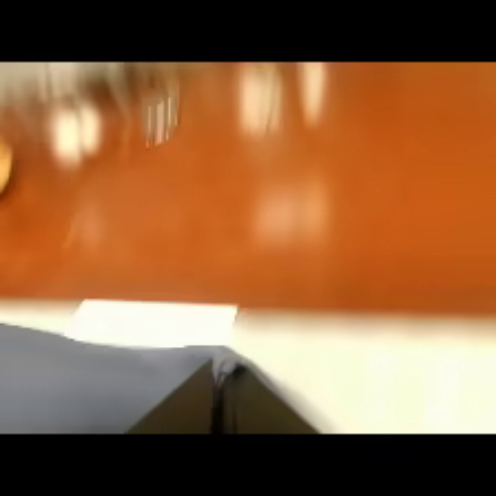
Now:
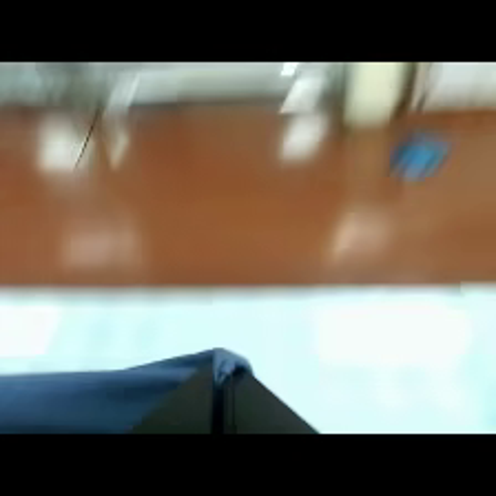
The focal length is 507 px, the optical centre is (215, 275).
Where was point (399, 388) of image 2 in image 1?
out of view
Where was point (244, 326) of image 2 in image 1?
[404, 382]
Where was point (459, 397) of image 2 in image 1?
out of view
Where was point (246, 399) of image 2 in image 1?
on the gripper
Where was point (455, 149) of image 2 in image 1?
out of view
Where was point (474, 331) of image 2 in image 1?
out of view
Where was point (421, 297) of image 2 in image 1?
out of view
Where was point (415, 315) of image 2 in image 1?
out of view
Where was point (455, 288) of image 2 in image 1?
out of view
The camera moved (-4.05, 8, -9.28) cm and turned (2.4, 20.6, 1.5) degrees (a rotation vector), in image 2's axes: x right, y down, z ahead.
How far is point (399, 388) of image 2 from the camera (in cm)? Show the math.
Match in image 1: out of view, so can't triangulate
Depth ≈ 66.7 cm
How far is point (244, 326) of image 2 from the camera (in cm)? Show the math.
Match in image 1: (404, 382)
Lens distortion: small
Corrected for the turn = (404, 382) rotated by (-2.4, -20.6, -1.5) degrees = (217, 395)
Disparity in y = 395 - 326 = 69 px
Pixels from centre = 395 - 275 = 120 px
Depth = (focal length · move down - pixels from centre · move ahead) / disparity = (507 · 8 - 120 · (-9.28)) / 69 = (4056 - (-1113.6)) / 69 = 5169.6 / 69 = 74.9 cm
